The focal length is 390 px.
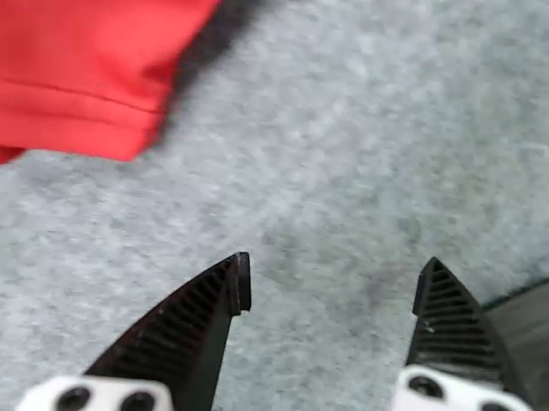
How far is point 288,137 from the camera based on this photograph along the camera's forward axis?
5.24 inches

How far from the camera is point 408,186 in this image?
14.0cm

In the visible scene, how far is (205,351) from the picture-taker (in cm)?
9.0

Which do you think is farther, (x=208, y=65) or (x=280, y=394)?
(x=280, y=394)

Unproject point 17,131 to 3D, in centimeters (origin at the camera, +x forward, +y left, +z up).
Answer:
(10.1, 6.4, 1.8)

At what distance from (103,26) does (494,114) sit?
0.123 m

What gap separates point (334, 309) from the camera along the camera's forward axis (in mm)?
157

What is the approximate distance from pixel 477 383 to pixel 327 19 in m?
0.104

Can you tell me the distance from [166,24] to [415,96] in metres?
0.081

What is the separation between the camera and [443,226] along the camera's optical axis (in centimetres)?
14.5

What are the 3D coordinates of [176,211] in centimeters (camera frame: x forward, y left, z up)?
(14.2, 3.2, -0.4)

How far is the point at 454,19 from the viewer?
121 millimetres

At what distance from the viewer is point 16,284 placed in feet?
0.498

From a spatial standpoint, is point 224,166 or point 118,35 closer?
point 118,35

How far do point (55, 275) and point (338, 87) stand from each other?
0.125m

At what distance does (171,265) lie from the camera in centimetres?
14.9

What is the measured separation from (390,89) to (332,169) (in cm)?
3.2

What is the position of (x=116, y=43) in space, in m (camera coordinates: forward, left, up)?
(0.100, 0.038, 0.040)

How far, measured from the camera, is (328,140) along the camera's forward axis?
0.439 feet

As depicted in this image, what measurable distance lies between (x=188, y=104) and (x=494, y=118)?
10.3cm

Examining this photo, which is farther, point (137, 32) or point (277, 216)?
point (277, 216)
